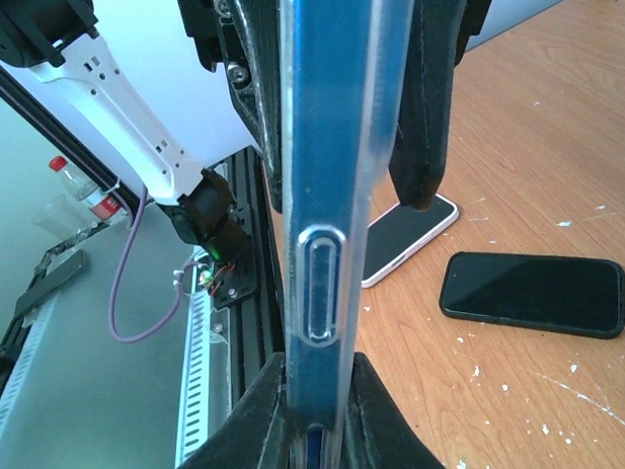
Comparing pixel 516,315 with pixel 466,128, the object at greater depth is pixel 466,128.
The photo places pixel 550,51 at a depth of 24 inches.
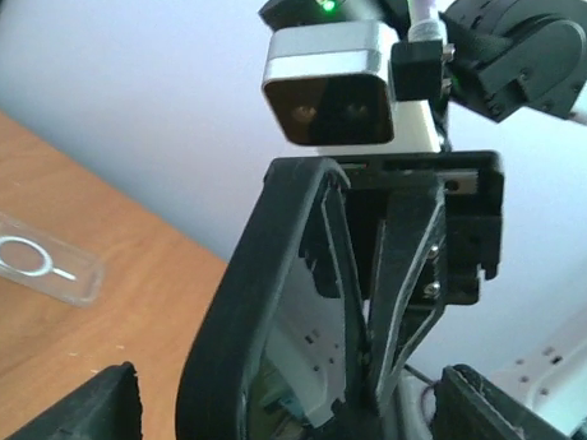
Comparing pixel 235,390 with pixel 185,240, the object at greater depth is pixel 185,240.
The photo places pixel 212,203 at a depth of 29 inches.
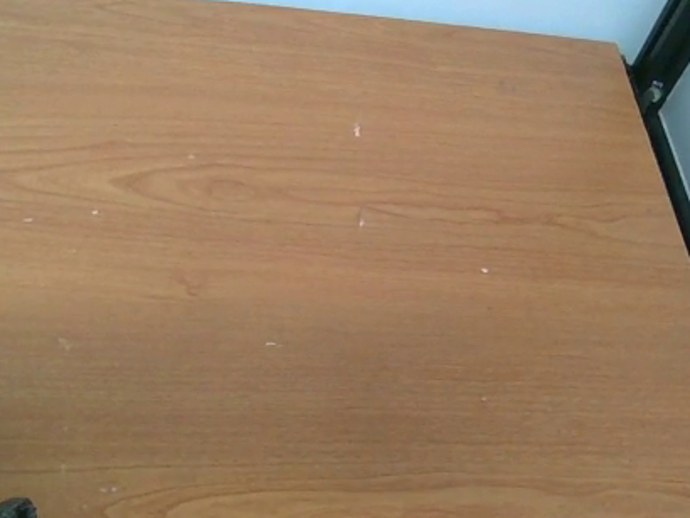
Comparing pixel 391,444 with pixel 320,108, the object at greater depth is pixel 320,108.
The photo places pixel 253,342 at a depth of 13 inches.
